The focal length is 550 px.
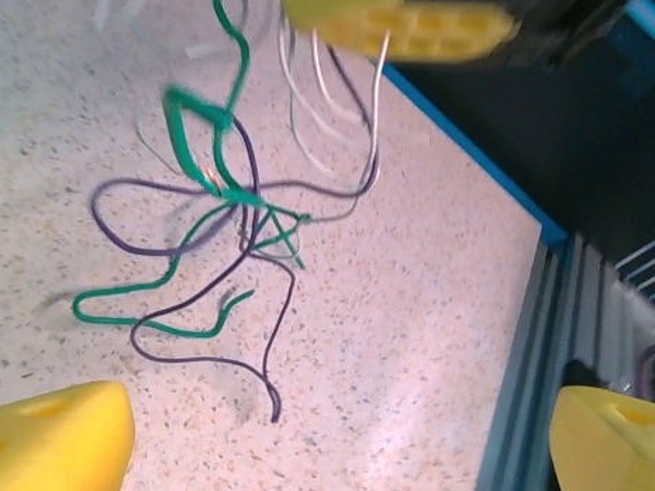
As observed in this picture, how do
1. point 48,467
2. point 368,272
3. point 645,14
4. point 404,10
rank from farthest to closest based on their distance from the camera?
point 645,14 > point 368,272 > point 404,10 > point 48,467

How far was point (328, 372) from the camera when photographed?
32.5 cm

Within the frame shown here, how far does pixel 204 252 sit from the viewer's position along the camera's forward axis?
322 millimetres

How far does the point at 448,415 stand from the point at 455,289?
11.4 cm

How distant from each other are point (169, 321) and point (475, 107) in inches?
18.16

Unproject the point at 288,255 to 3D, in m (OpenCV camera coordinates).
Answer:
(-0.026, 0.006, 0.358)

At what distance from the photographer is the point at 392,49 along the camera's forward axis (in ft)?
0.540

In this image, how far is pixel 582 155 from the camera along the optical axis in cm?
59.2

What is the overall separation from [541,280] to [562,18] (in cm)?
42.5

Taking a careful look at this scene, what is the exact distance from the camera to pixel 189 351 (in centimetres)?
28.2

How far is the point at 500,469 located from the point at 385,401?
0.309ft

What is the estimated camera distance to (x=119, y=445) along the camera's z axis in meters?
0.092

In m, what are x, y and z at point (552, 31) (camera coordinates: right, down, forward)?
(0.066, -0.063, 0.155)

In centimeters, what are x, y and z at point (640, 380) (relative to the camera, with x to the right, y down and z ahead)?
(29.7, 12.8, 52.2)

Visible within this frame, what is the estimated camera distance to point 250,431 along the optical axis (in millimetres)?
277

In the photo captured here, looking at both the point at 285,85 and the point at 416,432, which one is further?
the point at 285,85

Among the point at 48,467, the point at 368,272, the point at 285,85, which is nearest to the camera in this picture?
the point at 48,467

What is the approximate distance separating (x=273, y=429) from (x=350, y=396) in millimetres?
56

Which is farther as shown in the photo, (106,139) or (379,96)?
(379,96)

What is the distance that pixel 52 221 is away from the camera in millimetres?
279

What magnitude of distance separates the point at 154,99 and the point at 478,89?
1.252 feet

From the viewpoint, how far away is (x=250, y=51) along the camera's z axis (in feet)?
1.530
